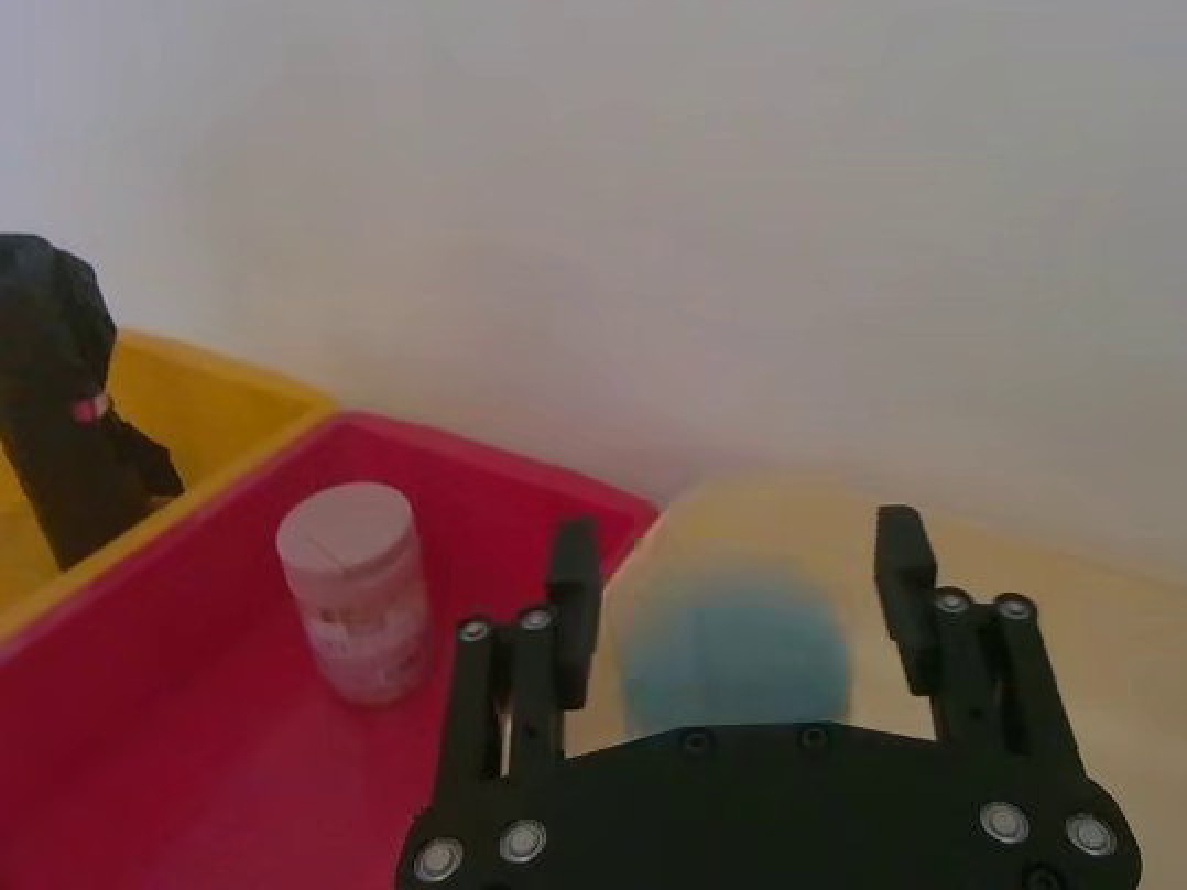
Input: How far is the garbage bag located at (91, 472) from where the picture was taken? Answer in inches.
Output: 15.0 inches
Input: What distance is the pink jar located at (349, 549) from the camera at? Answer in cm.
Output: 31.5 centimetres
